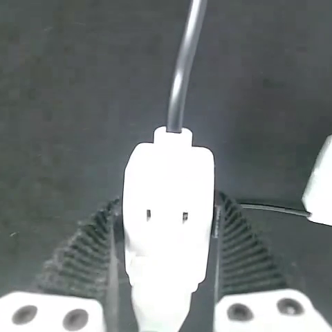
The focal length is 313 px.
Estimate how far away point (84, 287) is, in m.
0.08
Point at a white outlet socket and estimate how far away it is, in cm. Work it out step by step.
Location: (168, 208)
Opposite edges: (123, 228), (210, 230)
Size in the image = sqrt((210 - 123)^2 + (230 - 228)^2) = 87 px
Real size ≈ 3.3 cm
Depth = focal length * real size / size in the image = 313 * 3.3 / 87 = 11.9 cm
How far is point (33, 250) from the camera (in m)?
0.20
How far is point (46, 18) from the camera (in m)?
0.17
